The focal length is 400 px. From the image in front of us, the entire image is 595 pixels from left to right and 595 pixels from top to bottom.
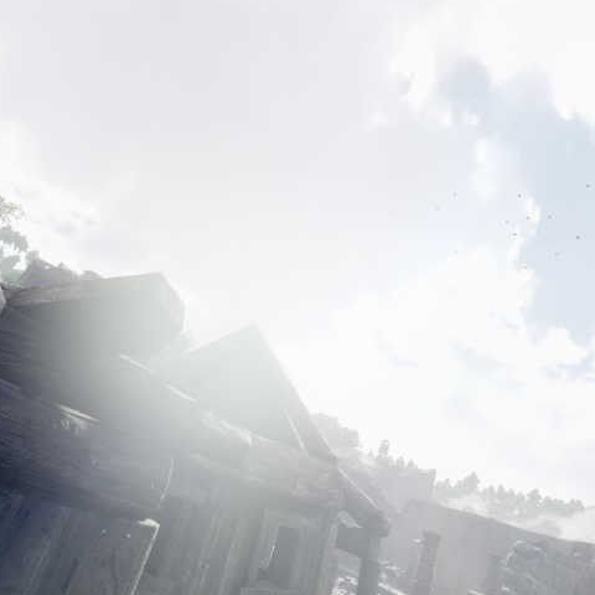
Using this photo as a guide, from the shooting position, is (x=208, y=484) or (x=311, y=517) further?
(x=311, y=517)

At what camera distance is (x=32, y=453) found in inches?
96.5

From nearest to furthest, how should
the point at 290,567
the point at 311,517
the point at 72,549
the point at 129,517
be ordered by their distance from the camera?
the point at 129,517 → the point at 72,549 → the point at 290,567 → the point at 311,517

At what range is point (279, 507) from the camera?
6419 millimetres

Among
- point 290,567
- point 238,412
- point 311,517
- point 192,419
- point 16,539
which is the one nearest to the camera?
point 192,419

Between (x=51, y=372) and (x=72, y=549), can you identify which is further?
(x=72, y=549)

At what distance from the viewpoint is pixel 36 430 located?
2.50 metres

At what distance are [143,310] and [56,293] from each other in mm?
581

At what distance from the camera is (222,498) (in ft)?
18.9

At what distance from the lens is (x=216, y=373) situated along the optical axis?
1214 centimetres

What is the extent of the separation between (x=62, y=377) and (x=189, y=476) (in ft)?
11.7

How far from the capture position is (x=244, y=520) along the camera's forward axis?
5.93 metres

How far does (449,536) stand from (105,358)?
4139cm

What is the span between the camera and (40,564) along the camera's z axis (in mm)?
4075

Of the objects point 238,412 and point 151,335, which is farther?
point 238,412

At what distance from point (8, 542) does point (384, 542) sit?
137 feet

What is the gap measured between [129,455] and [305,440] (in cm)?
550

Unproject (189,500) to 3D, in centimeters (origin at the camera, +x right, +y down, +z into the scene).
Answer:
(-146, 281, 533)

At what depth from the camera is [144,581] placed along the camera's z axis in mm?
4782

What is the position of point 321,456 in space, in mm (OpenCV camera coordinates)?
(484, 3088, 7319)

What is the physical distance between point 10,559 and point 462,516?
39558 mm

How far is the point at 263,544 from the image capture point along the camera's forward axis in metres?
5.98

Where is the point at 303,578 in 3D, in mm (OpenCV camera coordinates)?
(111, 4902, 6484)
